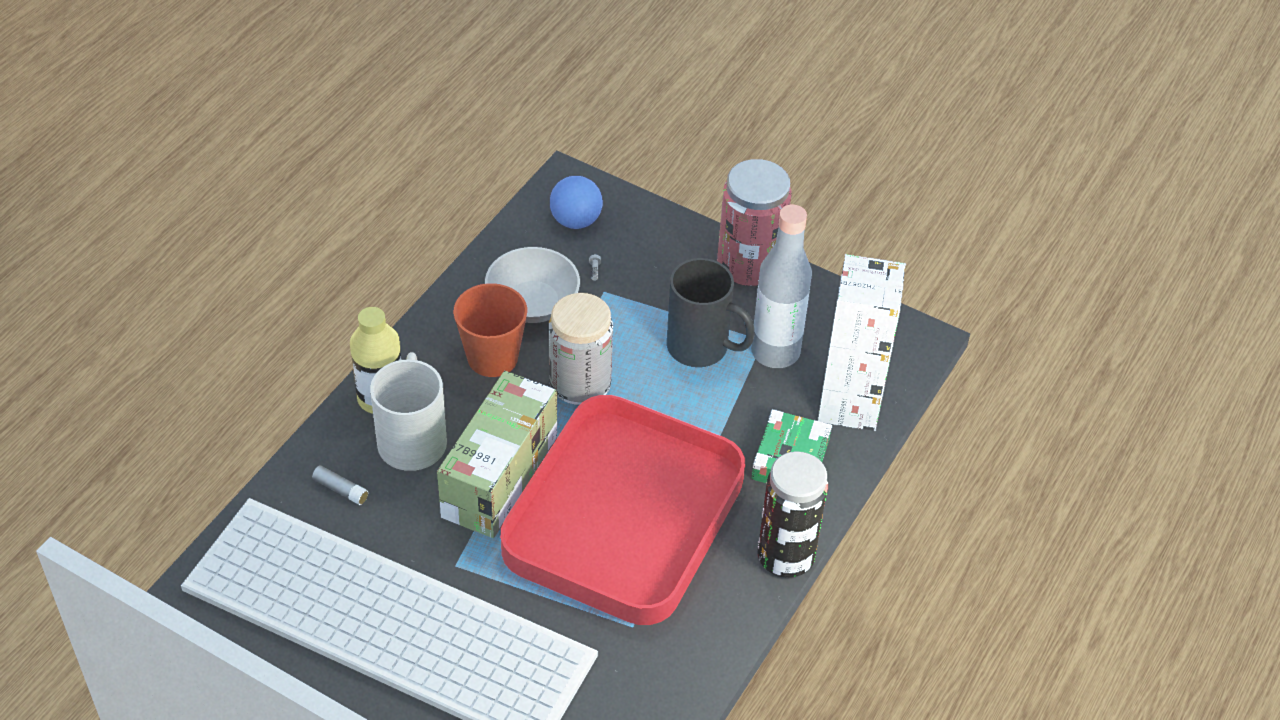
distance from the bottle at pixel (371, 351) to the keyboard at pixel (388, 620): 1.0 feet
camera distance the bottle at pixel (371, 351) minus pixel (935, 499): -3.0 feet
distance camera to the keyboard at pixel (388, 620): 6.5 feet
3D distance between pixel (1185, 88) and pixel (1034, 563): 4.0 feet
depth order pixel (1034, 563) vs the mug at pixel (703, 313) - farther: pixel (1034, 563)
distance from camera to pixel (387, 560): 6.7 feet
